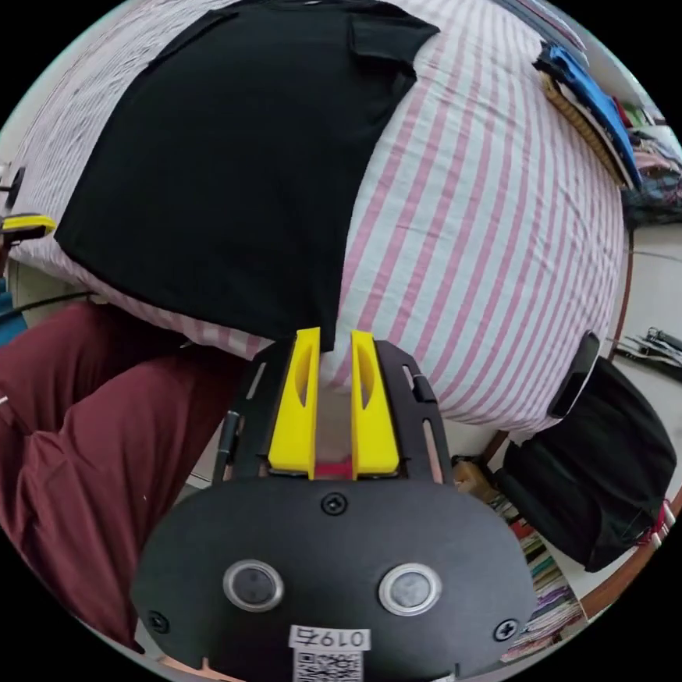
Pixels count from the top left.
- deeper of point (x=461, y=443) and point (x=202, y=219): point (x=461, y=443)
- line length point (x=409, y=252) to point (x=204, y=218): 235 mm
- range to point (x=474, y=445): 1091 mm
